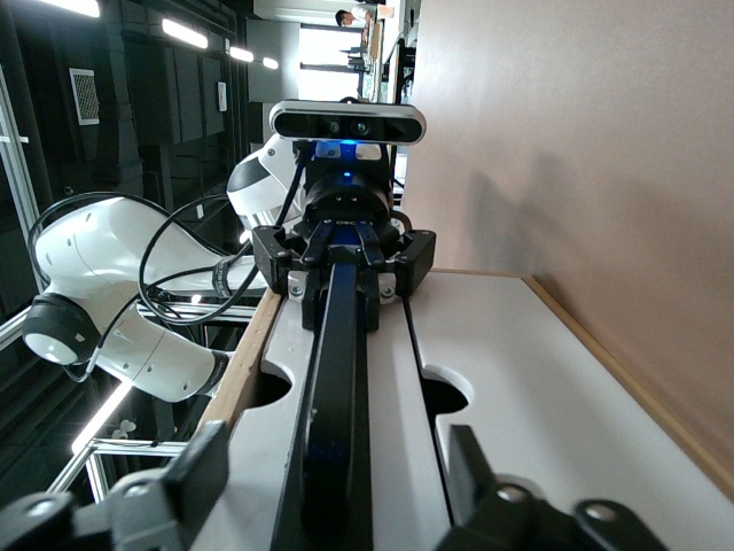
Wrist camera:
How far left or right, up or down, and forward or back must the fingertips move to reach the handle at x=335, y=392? 0.1 cm to the left, 2.4 cm up, 1.6 cm back
